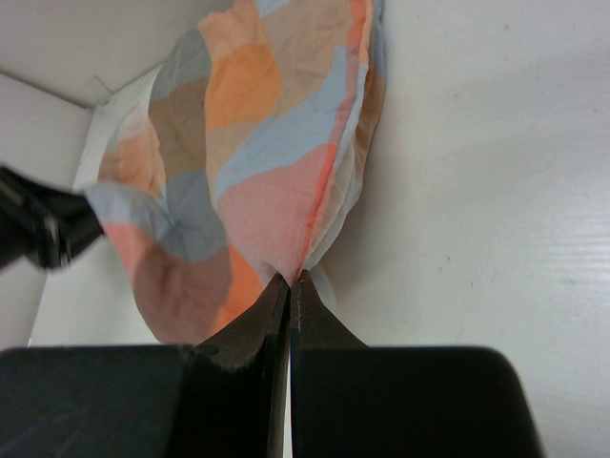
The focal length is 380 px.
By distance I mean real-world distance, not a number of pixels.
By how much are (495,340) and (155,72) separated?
0.591 meters

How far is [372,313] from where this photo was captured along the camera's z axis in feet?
0.740

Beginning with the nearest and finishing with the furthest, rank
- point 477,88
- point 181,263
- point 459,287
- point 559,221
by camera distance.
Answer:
point 559,221 < point 459,287 < point 477,88 < point 181,263

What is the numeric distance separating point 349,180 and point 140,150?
1.124 ft

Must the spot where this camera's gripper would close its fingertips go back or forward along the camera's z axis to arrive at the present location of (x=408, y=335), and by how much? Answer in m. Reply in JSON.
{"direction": "forward", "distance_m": 0.060}

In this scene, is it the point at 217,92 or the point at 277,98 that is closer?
the point at 277,98

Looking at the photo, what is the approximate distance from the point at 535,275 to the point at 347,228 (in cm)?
11.5

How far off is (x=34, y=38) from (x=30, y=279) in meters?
0.403

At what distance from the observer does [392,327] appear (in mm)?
216

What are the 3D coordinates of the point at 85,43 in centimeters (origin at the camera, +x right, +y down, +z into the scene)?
(-32.7, -27.7, 54.9)

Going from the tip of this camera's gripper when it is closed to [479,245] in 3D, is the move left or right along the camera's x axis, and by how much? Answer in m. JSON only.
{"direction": "right", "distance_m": 0.096}

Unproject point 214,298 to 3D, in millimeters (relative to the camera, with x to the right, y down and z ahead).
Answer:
(-77, 56, 316)

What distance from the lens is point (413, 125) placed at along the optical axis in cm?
24.4

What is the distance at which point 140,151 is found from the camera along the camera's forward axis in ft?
1.454

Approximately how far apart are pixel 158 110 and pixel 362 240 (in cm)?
32.1

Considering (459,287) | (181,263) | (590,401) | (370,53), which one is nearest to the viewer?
(590,401)

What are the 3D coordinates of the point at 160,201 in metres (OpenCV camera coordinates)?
(-0.155, -0.032, 0.398)

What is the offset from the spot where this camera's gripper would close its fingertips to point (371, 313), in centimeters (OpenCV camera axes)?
(4.4, 3.0, 7.7)

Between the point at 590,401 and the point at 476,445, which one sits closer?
the point at 476,445

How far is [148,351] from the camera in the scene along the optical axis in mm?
34

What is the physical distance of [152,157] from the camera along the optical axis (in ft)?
1.399

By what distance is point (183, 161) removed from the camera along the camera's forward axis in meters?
0.394

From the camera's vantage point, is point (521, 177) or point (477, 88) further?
point (477, 88)

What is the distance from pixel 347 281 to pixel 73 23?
538mm

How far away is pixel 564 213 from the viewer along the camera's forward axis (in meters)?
0.177

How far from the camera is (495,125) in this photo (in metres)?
0.209

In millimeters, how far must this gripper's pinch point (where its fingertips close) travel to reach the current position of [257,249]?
33
